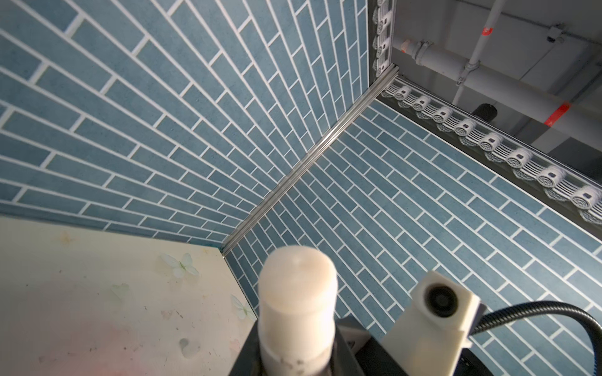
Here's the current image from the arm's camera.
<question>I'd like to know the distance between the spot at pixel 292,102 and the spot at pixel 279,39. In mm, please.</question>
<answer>163 mm.</answer>
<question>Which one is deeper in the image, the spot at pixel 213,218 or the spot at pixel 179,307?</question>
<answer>The spot at pixel 213,218.</answer>
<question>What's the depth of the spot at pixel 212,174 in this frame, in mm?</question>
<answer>608 mm.</answer>
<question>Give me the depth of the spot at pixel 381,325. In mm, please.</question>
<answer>628 mm.</answer>
